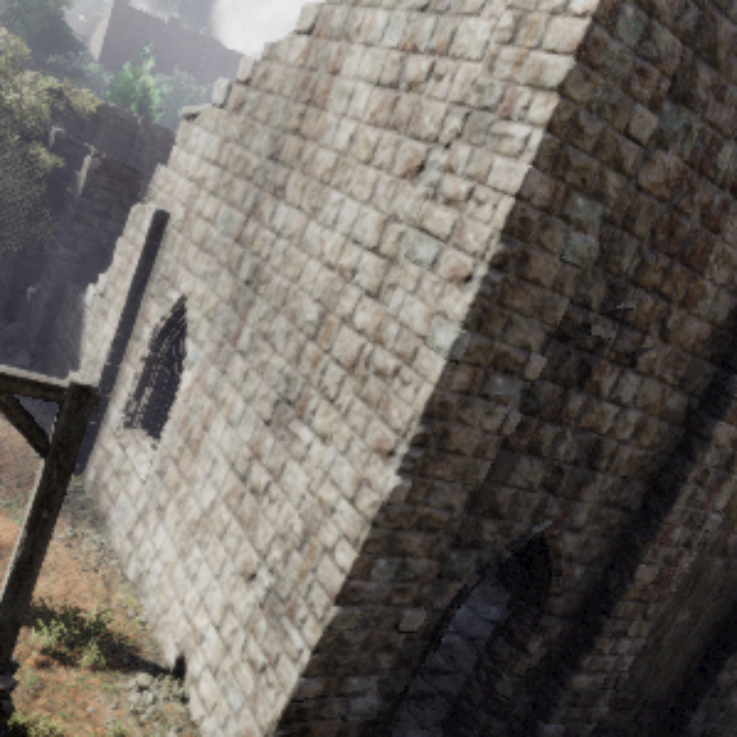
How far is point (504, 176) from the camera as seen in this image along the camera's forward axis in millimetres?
7718

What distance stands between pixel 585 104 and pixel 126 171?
597 inches

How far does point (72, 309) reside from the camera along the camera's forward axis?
19648mm

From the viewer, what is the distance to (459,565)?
9.91 m

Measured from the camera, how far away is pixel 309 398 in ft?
34.1

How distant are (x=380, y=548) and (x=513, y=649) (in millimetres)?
4177

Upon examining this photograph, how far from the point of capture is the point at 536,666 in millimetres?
11706

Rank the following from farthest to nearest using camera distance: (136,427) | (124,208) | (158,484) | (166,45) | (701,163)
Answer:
(166,45) → (124,208) → (136,427) → (158,484) → (701,163)

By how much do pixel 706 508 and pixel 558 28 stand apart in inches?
288

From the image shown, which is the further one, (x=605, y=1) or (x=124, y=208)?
(x=124, y=208)

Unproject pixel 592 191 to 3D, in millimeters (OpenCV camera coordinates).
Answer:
(2264, -1762, 8002)

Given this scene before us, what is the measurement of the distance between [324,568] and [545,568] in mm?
3720

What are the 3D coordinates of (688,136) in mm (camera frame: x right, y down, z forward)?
(3583, -2558, 8893)

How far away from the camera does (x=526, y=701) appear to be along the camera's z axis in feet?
39.3

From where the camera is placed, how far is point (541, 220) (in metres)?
7.82

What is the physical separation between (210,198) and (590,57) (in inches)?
332

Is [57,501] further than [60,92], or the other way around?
[60,92]

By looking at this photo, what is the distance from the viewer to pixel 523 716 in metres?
12.1

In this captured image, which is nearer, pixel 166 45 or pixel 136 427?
pixel 136 427

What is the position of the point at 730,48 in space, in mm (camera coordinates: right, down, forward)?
(3928, -3438, 8675)

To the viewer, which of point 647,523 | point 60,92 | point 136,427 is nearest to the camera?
point 647,523

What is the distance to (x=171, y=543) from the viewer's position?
12.8m

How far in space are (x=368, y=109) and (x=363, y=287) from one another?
248 cm
